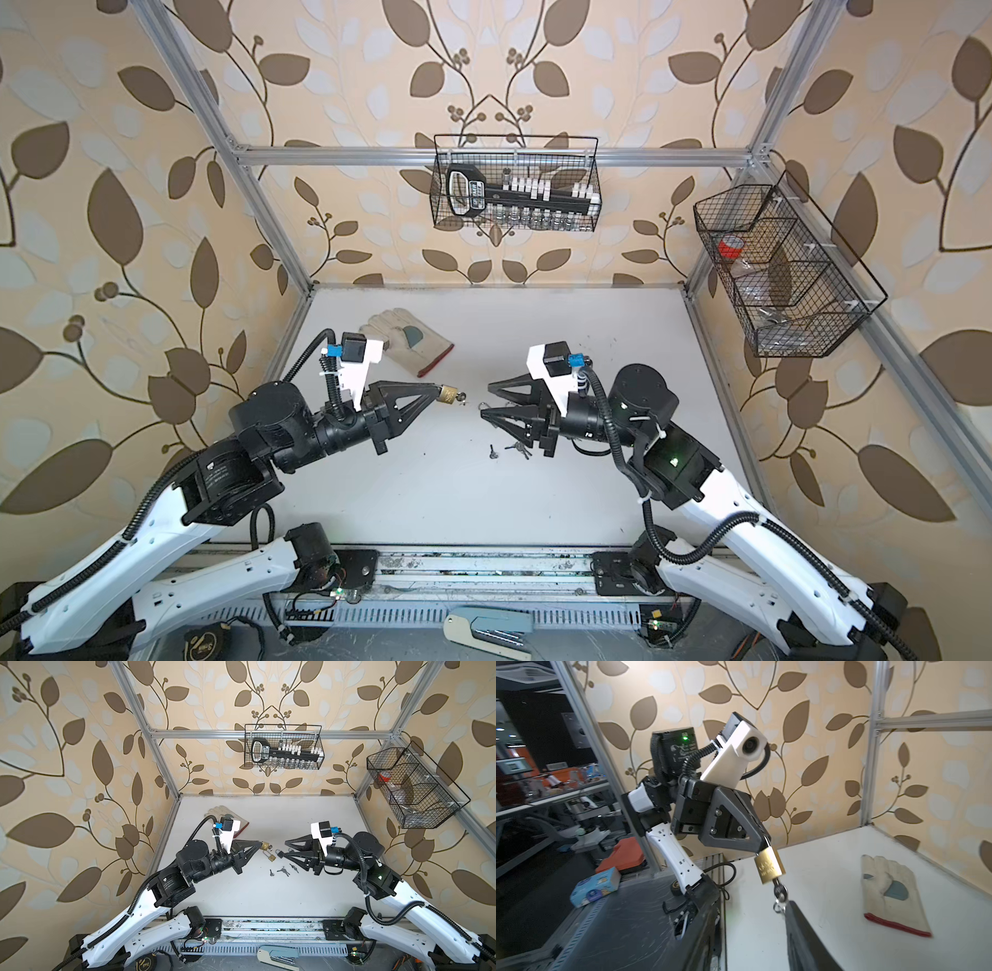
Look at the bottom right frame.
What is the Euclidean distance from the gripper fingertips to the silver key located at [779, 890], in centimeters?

approximately 6.1 centimetres

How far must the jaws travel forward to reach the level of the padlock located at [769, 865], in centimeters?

approximately 5.5 centimetres

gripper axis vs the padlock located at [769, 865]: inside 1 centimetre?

no

